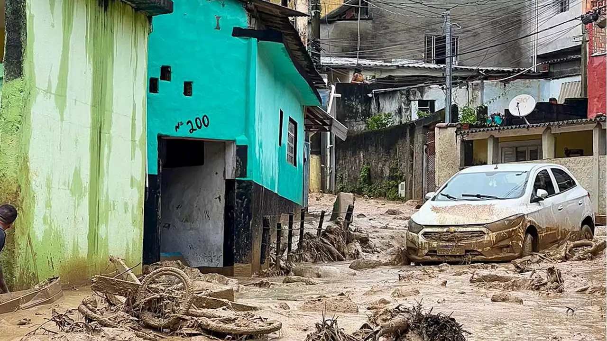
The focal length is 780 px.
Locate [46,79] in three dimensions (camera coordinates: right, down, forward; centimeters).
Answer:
(-252, -89, 765)

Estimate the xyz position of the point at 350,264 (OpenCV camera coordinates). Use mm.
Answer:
(829, 1675, 13875)

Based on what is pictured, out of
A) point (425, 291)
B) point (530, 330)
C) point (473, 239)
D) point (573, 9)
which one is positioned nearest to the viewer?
point (530, 330)

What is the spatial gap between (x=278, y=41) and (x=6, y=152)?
6.39m

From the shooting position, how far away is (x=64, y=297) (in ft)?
24.7

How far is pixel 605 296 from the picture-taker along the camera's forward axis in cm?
920

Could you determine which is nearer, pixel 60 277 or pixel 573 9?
pixel 60 277

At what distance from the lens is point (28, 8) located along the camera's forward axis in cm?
741

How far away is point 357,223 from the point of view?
20.7 meters

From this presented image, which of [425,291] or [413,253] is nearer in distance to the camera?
[425,291]

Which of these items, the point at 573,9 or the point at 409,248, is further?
the point at 573,9

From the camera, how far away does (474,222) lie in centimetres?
1219

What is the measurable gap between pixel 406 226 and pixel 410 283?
10175 mm

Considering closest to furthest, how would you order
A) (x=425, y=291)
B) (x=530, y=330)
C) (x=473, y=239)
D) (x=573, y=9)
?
(x=530, y=330), (x=425, y=291), (x=473, y=239), (x=573, y=9)

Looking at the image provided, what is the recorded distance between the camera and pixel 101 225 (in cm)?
901

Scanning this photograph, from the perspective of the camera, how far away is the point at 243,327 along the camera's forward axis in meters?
6.20

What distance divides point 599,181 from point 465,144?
5667mm

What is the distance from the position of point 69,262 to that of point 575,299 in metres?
5.66

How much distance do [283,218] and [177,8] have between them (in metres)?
5.45

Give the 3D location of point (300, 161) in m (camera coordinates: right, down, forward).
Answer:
(-0.08, -0.25, 20.47)

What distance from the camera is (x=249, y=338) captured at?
20.6 ft

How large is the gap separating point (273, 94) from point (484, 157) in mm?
14206

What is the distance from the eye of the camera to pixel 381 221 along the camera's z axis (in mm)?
21812
